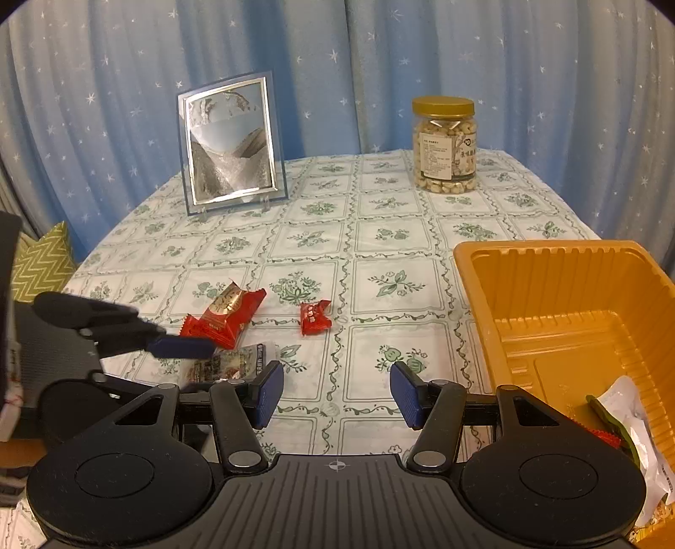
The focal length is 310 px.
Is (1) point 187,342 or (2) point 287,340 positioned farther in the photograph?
(2) point 287,340

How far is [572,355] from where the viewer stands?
20.4cm

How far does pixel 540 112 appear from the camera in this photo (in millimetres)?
574

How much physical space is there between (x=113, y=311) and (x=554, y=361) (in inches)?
12.99

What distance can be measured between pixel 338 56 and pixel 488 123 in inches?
13.81

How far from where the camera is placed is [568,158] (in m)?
0.63

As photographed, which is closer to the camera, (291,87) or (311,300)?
(311,300)

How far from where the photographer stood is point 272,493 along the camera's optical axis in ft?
0.15

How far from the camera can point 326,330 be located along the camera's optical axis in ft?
0.88

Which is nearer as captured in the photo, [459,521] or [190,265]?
[459,521]

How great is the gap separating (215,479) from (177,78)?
2.698 feet

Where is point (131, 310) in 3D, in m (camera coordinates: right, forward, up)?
(-0.146, 0.192, -0.012)

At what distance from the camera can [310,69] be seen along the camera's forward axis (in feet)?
1.71

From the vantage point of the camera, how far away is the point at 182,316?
304 millimetres

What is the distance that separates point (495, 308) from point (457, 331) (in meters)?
0.04

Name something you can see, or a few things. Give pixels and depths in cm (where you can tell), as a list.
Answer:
- green zigzag cushion [40,265]
- white packet [633,414]
- orange tray [548,249]: 21.3 cm

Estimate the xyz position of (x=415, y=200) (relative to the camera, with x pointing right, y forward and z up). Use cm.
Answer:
(11.0, 42.1, 12.9)

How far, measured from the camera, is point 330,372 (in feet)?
0.77
